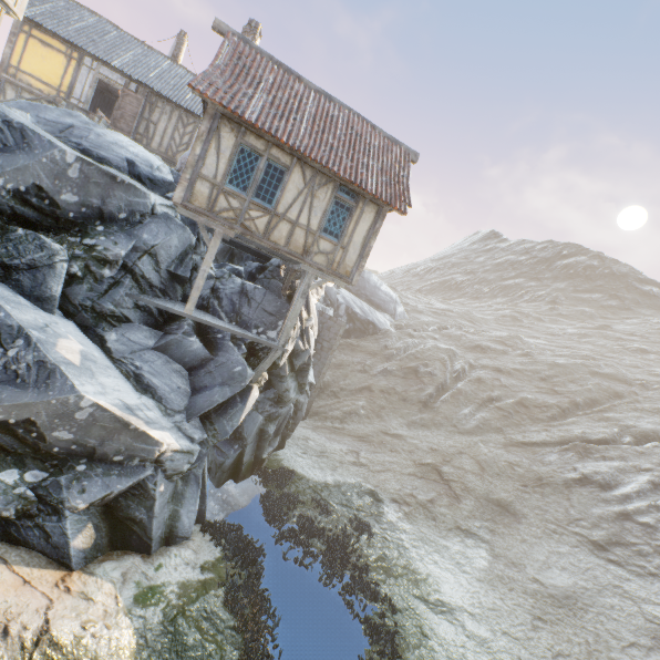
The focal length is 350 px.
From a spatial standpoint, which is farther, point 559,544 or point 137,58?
point 137,58

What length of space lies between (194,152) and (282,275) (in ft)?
21.4

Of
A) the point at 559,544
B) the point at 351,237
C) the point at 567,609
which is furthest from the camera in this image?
the point at 559,544

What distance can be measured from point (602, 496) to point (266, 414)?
19.4 m

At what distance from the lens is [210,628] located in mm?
8491

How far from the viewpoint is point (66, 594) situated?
733cm

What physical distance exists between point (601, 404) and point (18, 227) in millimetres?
40529

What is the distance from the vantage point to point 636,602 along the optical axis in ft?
45.1

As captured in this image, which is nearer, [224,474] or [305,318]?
[224,474]

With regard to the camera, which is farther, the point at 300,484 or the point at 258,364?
the point at 300,484

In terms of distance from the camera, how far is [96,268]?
10.1 meters

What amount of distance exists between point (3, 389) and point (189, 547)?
264 inches

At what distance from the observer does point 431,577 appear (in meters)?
13.7

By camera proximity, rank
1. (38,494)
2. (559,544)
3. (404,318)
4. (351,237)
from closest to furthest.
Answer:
(38,494), (351,237), (559,544), (404,318)

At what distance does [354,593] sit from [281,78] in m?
17.7

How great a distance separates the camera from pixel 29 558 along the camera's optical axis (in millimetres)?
7638

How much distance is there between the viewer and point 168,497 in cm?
1069

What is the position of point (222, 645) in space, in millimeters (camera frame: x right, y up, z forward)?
(-2550, -7443, 8326)

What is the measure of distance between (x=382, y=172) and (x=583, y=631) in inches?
708

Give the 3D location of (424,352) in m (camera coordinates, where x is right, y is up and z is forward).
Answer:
(9.89, -2.36, 36.82)

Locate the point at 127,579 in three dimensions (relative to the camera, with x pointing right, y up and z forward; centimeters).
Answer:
(-482, -595, 846)

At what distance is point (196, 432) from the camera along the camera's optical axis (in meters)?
11.1

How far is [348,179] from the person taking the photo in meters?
11.6
